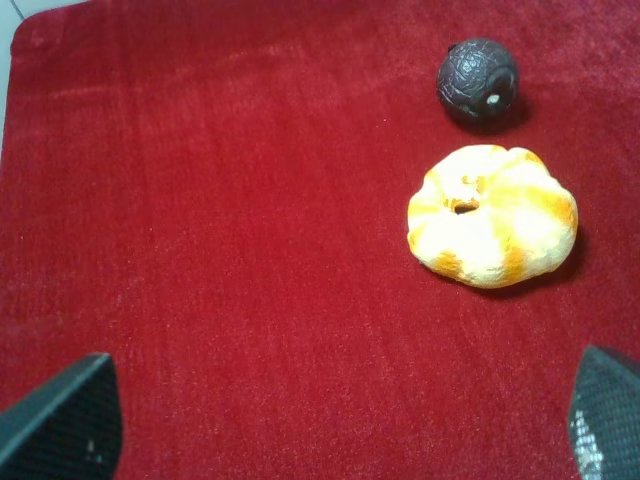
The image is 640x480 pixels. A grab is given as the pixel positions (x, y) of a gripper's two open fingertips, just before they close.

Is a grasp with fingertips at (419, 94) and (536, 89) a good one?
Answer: Yes

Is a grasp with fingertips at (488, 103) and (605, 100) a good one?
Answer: No

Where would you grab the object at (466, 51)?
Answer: [[421, 86], [533, 88]]

